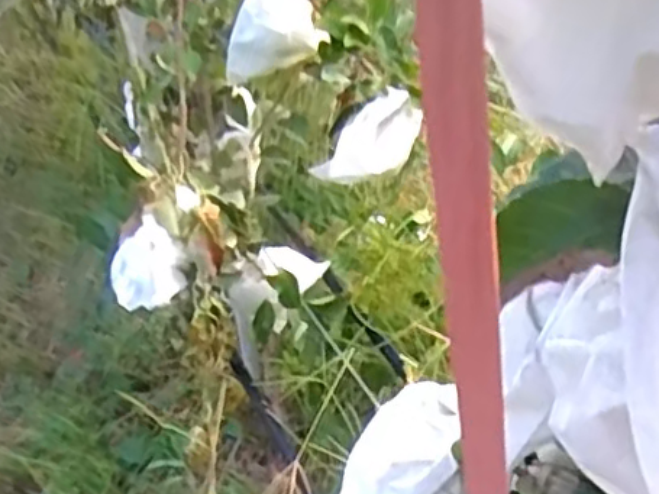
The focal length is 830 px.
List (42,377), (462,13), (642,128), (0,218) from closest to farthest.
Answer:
(462,13) < (642,128) < (42,377) < (0,218)

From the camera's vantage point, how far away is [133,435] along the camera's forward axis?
140.1cm

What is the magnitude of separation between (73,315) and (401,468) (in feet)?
4.517

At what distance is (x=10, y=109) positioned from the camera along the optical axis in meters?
2.655

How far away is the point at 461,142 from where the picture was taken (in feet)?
0.455

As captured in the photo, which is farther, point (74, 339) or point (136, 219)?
point (74, 339)

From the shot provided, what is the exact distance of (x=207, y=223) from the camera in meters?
0.969

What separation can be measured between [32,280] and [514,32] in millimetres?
1942

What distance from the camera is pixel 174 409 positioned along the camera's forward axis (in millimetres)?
1386

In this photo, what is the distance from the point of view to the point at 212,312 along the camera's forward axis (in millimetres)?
1000

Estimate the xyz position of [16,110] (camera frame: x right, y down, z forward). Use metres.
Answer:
(-0.983, -0.427, 2.594)

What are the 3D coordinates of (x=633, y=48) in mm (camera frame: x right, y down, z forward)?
(80, -52, 219)

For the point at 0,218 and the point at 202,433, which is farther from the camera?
the point at 0,218

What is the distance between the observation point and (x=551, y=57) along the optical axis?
0.239 meters

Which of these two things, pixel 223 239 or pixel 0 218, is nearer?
pixel 223 239

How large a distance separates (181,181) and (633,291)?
0.775 metres

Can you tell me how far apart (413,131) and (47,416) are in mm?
912

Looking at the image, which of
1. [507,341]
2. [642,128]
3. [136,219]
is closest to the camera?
[642,128]

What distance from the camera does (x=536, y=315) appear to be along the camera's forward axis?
34.9 centimetres

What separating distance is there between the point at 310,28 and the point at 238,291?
1.089ft

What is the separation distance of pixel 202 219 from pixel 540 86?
2.469 ft

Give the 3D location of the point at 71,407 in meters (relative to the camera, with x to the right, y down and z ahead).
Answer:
(-0.459, 0.286, 1.466)

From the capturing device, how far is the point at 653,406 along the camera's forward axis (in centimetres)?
22.8
